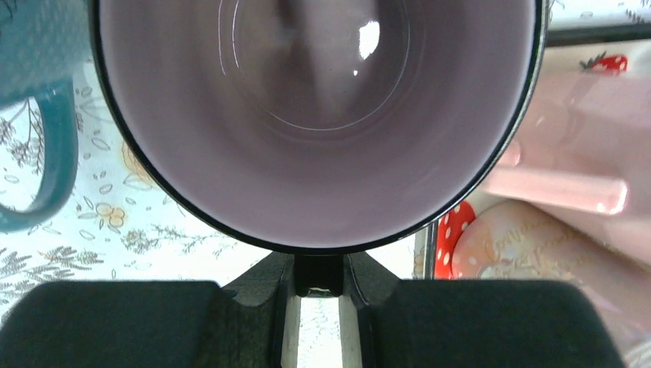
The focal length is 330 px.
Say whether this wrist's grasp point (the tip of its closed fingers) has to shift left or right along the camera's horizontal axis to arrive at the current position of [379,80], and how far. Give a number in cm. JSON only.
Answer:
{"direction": "right", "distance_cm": 2.4}

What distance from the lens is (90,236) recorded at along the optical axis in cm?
20.7

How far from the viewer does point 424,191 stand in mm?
88

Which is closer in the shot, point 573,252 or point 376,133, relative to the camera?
point 376,133

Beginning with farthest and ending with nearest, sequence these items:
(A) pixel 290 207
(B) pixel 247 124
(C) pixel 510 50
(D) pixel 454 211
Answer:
(D) pixel 454 211 > (B) pixel 247 124 > (A) pixel 290 207 > (C) pixel 510 50

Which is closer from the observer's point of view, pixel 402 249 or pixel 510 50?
pixel 510 50

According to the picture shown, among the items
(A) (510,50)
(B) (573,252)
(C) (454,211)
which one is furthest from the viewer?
(C) (454,211)

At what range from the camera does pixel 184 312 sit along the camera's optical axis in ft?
0.106

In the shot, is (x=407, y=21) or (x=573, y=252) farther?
(x=573, y=252)

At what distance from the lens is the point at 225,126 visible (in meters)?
0.106

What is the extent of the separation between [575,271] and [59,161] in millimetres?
242

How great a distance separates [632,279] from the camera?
145 mm

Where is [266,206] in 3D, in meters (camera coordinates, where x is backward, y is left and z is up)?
(-0.092, 0.017, -0.005)

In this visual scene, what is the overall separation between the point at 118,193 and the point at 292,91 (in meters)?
0.134

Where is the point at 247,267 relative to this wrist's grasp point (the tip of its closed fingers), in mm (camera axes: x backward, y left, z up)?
(-78, 53, -36)

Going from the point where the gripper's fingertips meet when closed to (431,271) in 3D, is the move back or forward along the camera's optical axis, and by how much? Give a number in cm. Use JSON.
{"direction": "forward", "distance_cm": 7.3}

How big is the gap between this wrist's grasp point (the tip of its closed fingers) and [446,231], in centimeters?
11.1

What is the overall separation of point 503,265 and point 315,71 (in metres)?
0.151

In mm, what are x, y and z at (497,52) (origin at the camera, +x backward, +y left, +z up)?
(-77, -40, 32)

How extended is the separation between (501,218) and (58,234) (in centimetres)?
28.0

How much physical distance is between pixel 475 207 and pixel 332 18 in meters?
0.156

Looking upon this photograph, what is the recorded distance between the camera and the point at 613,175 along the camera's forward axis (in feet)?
0.422

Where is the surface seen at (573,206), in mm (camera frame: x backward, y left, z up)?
(-136, -103, -8)

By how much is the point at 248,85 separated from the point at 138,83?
0.064 m

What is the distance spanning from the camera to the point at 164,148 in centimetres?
7.7

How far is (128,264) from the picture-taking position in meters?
0.217

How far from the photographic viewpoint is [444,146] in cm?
9.1
